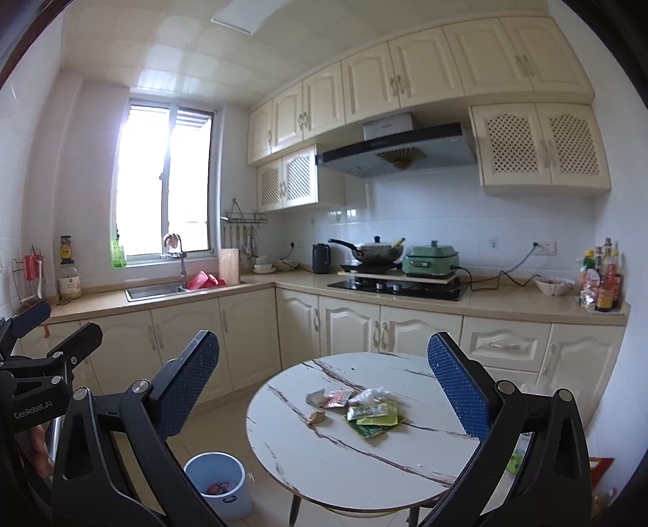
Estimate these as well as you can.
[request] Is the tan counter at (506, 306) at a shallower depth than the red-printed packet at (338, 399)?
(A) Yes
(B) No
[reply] (B)
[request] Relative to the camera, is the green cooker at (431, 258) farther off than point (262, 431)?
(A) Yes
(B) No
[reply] (A)
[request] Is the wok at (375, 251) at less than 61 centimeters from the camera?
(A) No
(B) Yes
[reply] (A)
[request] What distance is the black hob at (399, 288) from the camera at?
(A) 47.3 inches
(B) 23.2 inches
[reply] (A)
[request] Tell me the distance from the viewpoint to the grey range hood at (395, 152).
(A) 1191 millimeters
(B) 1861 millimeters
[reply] (A)
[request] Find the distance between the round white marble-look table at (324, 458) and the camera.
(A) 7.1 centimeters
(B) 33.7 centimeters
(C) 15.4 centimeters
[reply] (B)
